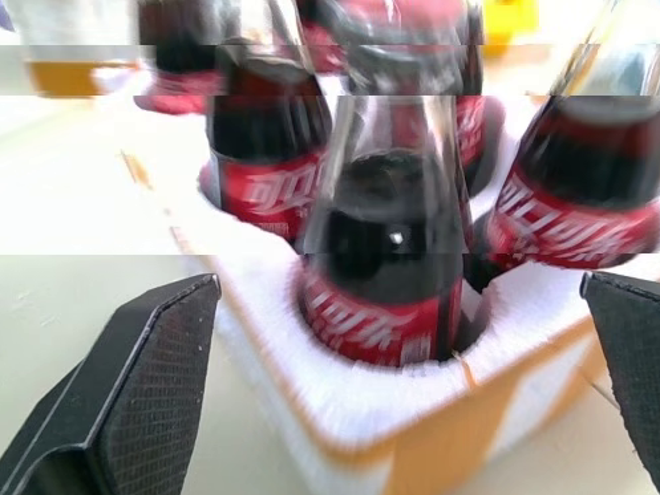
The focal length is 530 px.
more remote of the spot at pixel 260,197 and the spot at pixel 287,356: spot at pixel 260,197
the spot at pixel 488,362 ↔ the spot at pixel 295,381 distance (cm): 5.3
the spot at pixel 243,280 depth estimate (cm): 16.8
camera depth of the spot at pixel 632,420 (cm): 8.6
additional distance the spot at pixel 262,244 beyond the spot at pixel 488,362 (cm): 3.8
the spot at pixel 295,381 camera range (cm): 14.1
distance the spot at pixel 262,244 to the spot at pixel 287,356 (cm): 4.8
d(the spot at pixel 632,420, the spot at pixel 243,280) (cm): 11.5
